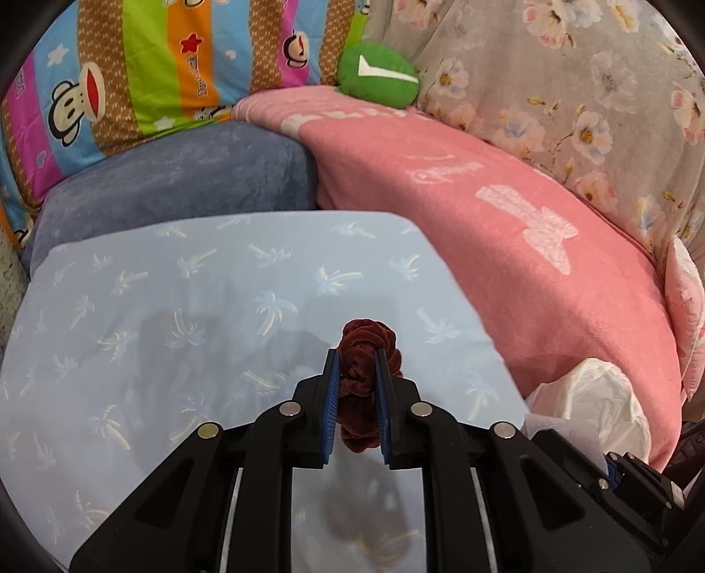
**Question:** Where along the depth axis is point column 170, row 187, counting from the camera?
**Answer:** roughly 40.6 centimetres

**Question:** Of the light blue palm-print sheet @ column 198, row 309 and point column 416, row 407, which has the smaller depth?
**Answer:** point column 416, row 407

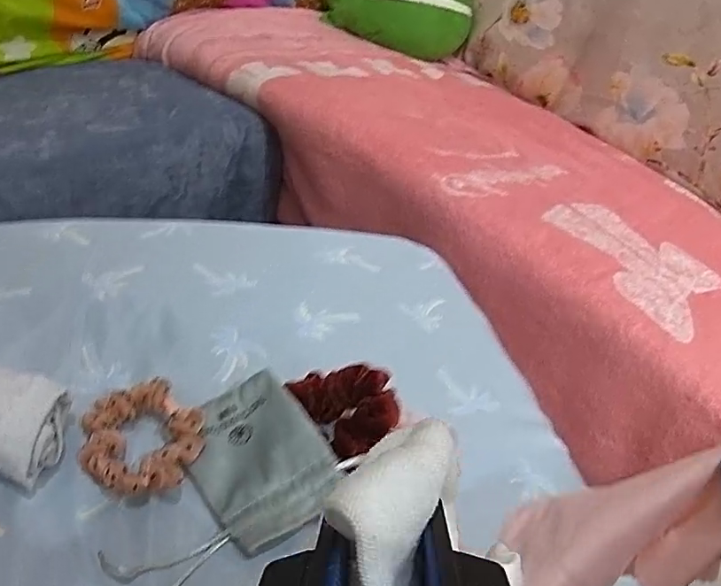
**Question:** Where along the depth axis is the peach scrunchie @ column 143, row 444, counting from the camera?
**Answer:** roughly 28.3 centimetres

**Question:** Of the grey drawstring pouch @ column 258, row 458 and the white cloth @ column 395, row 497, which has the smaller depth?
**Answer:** the white cloth

